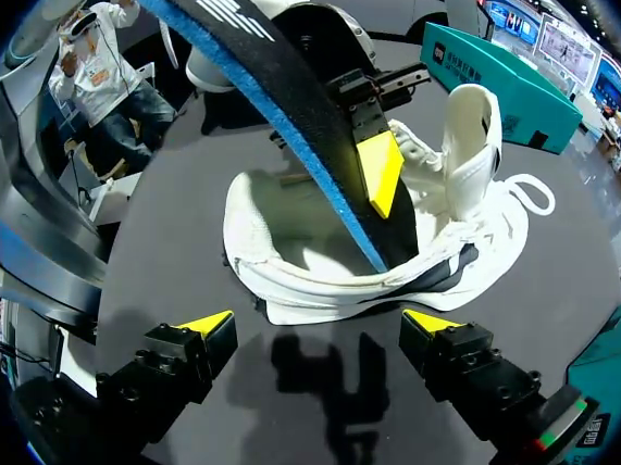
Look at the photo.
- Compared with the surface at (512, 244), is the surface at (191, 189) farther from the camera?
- yes
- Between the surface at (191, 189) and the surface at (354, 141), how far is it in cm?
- approximately 24.5 cm
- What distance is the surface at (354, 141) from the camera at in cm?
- approximately 11.8 cm
